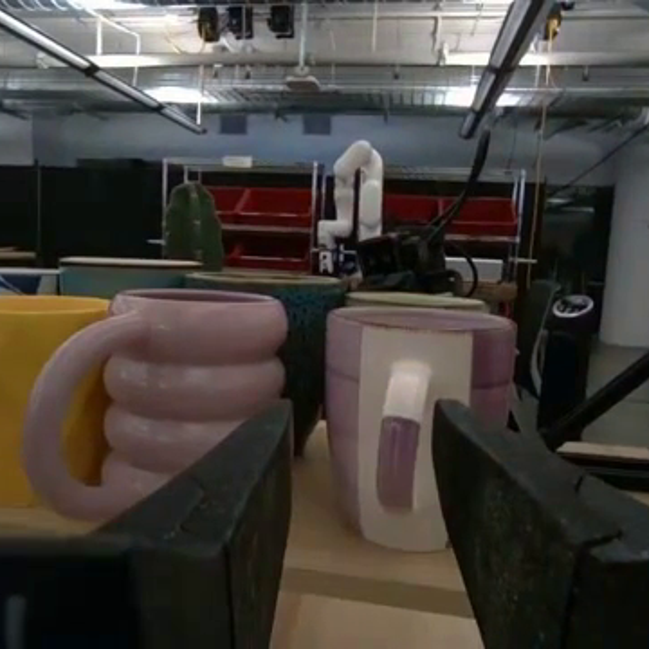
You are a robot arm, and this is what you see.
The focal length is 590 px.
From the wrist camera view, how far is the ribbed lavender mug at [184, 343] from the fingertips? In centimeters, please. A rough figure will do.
Approx. 16 centimetres
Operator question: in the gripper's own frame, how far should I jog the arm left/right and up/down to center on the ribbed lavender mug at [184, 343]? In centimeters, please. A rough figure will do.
Left by 7 centimetres and down by 4 centimetres
